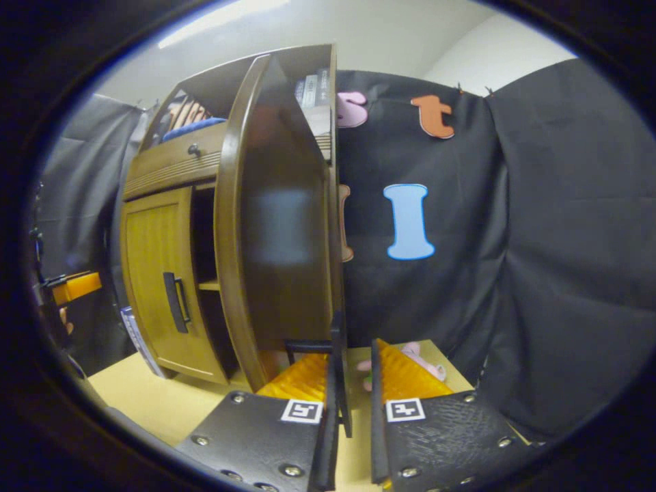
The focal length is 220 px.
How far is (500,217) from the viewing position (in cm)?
67.1

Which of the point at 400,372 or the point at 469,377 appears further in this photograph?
the point at 469,377

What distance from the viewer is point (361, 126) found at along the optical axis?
2.338ft

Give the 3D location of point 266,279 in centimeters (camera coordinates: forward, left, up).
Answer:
(11.6, 3.4, -2.0)

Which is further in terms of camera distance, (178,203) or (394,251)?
(394,251)

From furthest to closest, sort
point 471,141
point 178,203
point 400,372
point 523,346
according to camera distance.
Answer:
point 471,141 > point 523,346 > point 178,203 > point 400,372

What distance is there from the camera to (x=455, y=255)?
70.3 centimetres

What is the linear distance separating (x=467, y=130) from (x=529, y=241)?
23.56 inches

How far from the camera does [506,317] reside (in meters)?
0.642

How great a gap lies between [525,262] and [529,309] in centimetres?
20.7

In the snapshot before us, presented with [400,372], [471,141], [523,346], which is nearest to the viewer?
[400,372]

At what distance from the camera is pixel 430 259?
27.97 inches

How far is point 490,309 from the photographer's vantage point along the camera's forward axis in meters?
0.702

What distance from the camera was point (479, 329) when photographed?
713mm

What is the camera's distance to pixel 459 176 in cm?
69.0

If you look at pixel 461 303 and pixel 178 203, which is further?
pixel 461 303

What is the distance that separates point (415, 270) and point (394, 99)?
81.2 centimetres

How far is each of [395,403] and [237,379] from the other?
0.507 meters

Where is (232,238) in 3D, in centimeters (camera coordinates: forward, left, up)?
(8.8, 4.1, 0.4)

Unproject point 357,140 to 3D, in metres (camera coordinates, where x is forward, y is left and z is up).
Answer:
(0.715, -0.094, 0.442)

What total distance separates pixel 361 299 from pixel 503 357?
0.744 metres

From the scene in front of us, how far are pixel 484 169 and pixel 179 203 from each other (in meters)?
1.006

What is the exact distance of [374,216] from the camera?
71.8 centimetres
